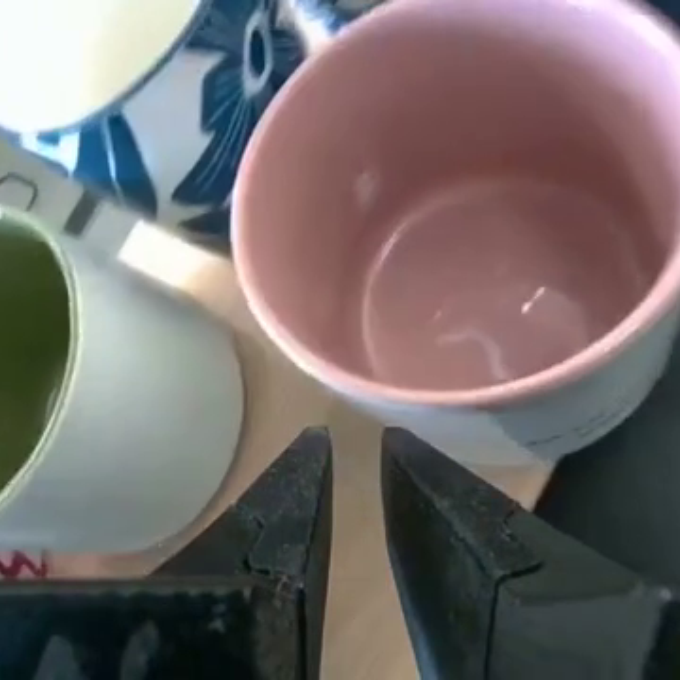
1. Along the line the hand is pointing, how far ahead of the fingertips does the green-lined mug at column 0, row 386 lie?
10.9 cm
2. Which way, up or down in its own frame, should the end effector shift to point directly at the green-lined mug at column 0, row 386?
down
